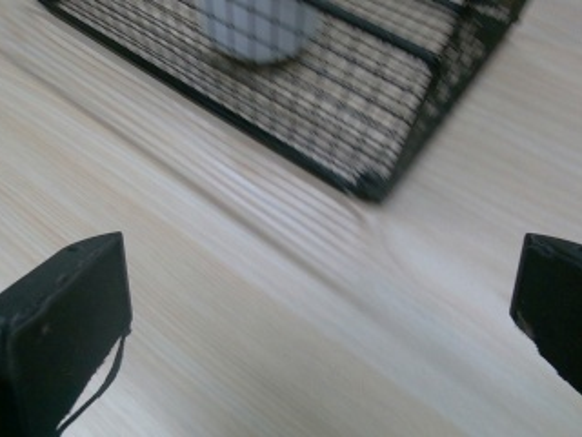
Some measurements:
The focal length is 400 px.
**Question:** I'd like the distance from the camera to the spot at 406,71. I need it in cm.
**Answer:** 28.5

**Question:** i need the depth for the spot at 386,403
I need it in cm.
**Answer:** 17.6

**Question:** depth of the spot at 164,321
I need it in cm.
**Answer:** 18.9

**Question:** Say the depth of the spot at 513,159. I need it in cm.
**Answer:** 25.0

